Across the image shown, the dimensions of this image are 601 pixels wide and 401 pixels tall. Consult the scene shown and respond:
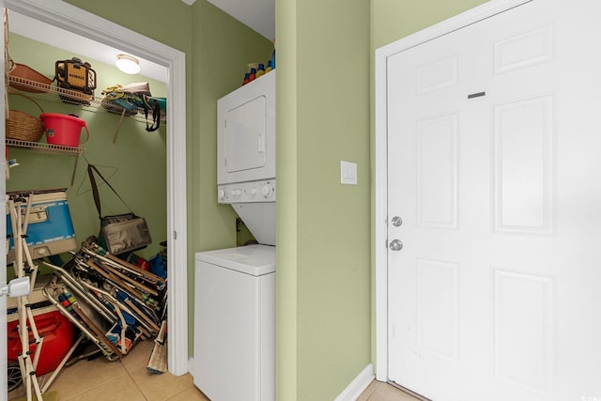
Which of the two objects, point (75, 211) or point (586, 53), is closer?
point (586, 53)

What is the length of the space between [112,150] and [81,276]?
1272 millimetres

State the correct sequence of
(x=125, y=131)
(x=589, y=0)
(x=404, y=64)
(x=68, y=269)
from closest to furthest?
(x=589, y=0)
(x=404, y=64)
(x=68, y=269)
(x=125, y=131)

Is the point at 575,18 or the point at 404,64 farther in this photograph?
the point at 404,64

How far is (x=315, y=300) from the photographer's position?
1.31 m

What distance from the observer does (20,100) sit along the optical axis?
7.39ft

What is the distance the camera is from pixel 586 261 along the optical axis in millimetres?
1110

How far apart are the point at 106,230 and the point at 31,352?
3.12 feet

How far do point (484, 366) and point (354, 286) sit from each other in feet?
2.39

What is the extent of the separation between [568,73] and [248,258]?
1751 mm

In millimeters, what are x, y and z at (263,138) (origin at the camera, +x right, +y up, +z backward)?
(-223, 373, -1602)

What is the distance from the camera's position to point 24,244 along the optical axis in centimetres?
169

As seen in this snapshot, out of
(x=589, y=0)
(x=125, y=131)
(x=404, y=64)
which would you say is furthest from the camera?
(x=125, y=131)

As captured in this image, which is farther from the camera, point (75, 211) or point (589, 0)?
point (75, 211)

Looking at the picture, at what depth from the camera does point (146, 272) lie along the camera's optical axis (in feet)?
7.72

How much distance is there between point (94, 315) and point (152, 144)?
1810 millimetres

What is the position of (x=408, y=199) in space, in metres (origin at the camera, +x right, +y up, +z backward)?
(0.64, 0.01, -1.58)

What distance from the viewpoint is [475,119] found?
4.42 ft

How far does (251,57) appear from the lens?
227 centimetres

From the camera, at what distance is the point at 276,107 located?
1.29 meters

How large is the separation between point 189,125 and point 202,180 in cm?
43

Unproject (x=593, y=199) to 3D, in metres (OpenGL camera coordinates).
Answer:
(1.20, 0.00, -1.09)

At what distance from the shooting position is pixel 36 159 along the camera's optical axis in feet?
7.56
